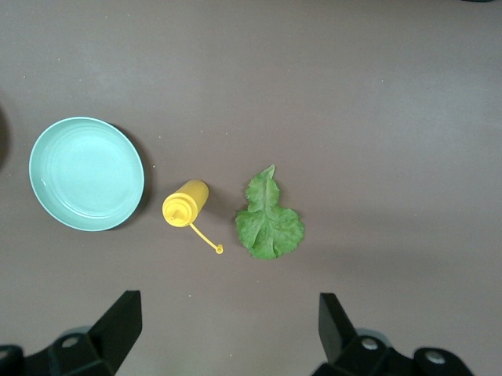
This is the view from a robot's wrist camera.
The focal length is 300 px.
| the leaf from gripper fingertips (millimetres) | 384 |
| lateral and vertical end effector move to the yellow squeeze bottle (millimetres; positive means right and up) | (-79, 9) |
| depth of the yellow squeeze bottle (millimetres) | 396 |
